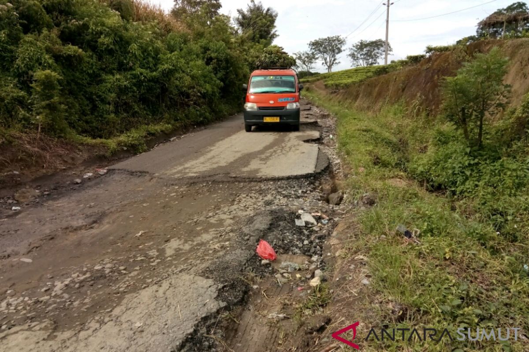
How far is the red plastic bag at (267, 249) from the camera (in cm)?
320.7
